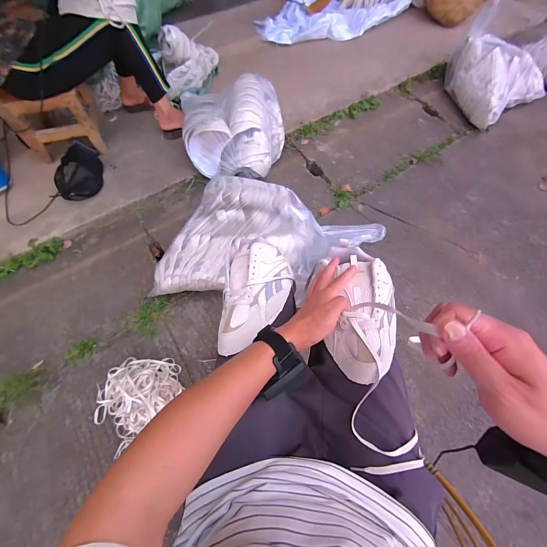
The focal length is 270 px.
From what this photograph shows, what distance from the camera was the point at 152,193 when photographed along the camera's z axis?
112.5 cm

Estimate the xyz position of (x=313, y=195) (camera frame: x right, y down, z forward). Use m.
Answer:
(0.181, -0.357, 1.220)

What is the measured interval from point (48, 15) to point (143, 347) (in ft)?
3.591

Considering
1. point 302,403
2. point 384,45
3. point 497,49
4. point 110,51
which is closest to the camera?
point 302,403

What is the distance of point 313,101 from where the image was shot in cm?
142.3

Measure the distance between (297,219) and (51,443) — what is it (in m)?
0.985

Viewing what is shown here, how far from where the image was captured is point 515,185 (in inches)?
51.26

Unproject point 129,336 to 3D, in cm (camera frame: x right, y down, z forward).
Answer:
(-49.1, 21.3, 90.9)

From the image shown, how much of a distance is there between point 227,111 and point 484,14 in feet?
4.644

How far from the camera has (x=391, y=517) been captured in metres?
0.351

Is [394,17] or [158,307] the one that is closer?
[158,307]

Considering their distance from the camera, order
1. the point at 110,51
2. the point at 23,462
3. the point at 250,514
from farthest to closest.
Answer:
1. the point at 110,51
2. the point at 23,462
3. the point at 250,514

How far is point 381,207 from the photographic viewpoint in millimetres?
1194

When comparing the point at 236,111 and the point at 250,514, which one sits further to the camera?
the point at 236,111

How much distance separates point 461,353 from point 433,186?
1344 mm

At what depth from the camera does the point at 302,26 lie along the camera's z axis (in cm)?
161.2

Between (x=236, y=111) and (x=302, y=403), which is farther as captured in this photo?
(x=236, y=111)

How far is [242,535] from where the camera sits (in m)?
0.319

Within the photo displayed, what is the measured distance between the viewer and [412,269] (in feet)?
3.410

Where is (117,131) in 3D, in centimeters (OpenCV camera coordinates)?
(-74.1, -67.3, 126.7)

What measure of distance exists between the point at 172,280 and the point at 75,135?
2.590ft

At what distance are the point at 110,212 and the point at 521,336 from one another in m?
1.247

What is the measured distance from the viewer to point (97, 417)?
78.1 centimetres
